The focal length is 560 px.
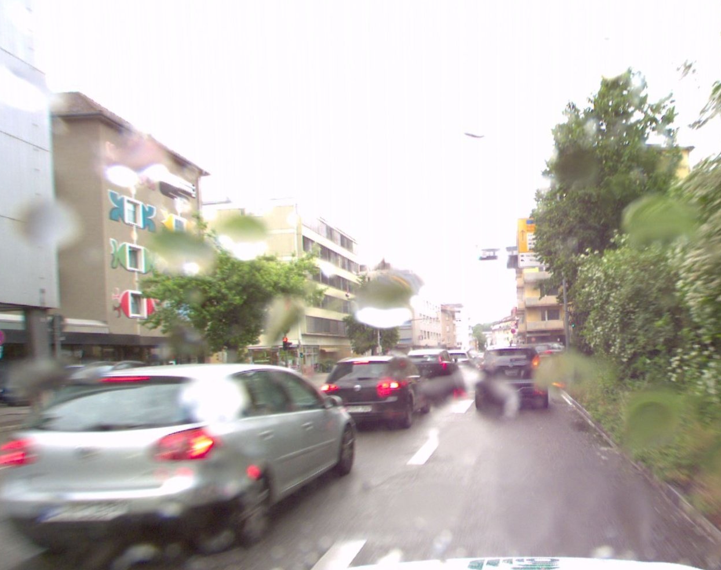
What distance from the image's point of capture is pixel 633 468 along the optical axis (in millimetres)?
6090

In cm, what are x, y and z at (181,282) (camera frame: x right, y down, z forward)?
(-805, 11, 3040)

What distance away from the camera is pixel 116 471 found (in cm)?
439

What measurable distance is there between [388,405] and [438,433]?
1.26m

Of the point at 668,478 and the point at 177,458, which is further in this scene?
the point at 668,478

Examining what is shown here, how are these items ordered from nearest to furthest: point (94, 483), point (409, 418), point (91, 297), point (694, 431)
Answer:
point (94, 483) < point (694, 431) < point (409, 418) < point (91, 297)

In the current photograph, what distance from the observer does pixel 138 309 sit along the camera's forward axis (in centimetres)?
3910

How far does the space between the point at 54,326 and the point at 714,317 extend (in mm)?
19768

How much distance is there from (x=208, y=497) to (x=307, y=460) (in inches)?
82.1

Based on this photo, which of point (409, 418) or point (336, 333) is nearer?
point (409, 418)

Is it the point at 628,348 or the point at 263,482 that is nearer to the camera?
the point at 263,482

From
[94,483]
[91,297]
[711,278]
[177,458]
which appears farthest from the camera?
[91,297]

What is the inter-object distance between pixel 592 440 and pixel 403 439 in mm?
3160

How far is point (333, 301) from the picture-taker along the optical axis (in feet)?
253

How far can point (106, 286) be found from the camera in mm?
36388

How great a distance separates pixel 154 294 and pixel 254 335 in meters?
5.16

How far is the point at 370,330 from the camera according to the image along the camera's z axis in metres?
73.4

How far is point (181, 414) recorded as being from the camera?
14.5ft

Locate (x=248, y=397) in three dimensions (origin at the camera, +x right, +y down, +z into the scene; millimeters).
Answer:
(-762, 838, 4427)

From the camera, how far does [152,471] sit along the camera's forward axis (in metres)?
4.38

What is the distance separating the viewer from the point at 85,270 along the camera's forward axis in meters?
36.6

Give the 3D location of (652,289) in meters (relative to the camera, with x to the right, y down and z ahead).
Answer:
(4.53, 0.03, 7.99)

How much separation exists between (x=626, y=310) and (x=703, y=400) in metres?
4.33
